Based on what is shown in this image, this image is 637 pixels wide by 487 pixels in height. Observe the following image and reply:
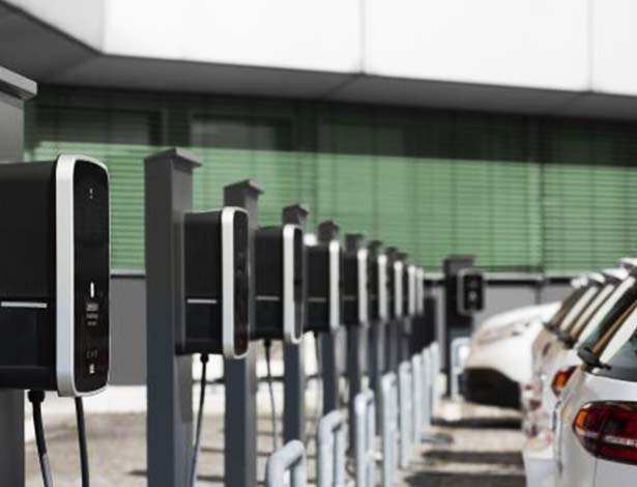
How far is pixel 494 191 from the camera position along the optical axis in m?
22.0

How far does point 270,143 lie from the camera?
20.3 meters

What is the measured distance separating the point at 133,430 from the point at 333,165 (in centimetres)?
730

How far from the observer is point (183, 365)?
207 inches

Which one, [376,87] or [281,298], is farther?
[376,87]

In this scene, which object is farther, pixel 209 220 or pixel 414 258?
pixel 414 258

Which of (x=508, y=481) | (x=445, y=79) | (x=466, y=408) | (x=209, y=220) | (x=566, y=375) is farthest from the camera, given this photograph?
(x=445, y=79)

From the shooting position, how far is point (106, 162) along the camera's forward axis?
754 inches

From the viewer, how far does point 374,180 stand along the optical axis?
69.2ft

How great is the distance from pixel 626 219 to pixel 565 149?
1.67 m

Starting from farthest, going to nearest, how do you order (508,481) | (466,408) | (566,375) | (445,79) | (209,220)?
(445,79)
(466,408)
(508,481)
(566,375)
(209,220)

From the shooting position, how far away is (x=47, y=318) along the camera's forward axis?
3.42 meters

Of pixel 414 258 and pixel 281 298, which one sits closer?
pixel 281 298

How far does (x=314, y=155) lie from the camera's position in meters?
20.6

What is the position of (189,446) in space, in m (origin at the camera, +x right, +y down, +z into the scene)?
(-0.46, 0.72, 5.23)

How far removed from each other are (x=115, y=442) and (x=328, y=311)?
15.6 feet

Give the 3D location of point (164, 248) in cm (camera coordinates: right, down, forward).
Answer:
(-56, 2, 530)

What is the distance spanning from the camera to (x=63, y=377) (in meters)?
3.40

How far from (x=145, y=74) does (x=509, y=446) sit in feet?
26.2

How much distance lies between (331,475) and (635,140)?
59.0ft

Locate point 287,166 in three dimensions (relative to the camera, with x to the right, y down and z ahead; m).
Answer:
(-0.43, -1.08, 20.42)

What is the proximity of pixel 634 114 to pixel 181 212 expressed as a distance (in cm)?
1792

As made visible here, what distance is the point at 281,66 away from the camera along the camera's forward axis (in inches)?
731
